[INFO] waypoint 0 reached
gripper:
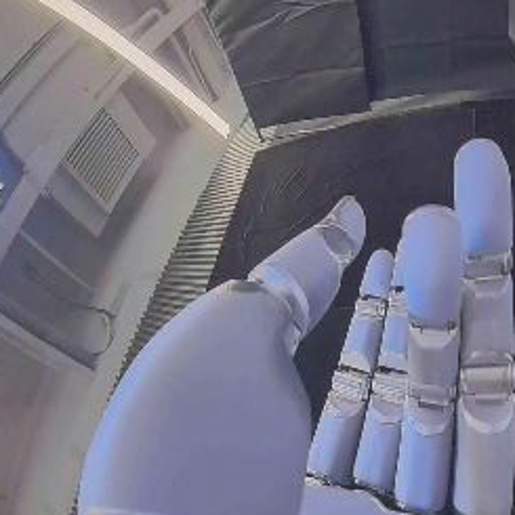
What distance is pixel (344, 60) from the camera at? 112 centimetres
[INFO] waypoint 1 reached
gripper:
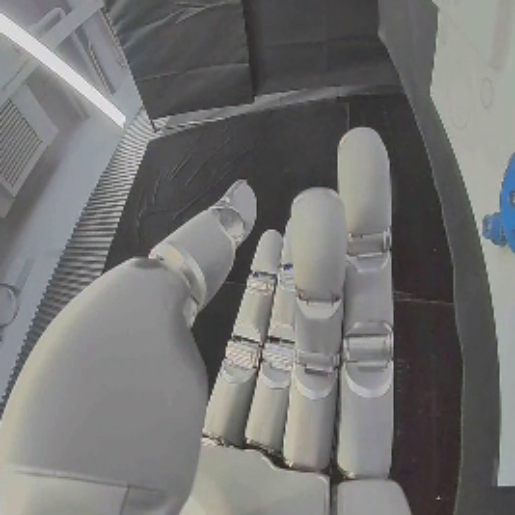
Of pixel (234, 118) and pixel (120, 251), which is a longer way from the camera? Pixel (234, 118)
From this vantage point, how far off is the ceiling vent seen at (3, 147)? 116 centimetres
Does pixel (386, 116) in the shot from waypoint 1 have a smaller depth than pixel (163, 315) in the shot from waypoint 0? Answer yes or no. Yes
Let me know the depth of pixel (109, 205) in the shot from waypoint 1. 122 centimetres
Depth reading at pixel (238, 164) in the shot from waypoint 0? 163 centimetres
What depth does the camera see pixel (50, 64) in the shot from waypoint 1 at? 104 centimetres
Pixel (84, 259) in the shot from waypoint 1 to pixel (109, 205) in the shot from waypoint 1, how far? 28 centimetres
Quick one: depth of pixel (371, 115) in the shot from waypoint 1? 107 centimetres
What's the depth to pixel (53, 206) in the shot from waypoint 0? 159 centimetres
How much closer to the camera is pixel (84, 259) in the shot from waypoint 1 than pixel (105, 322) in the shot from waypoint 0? 43 centimetres
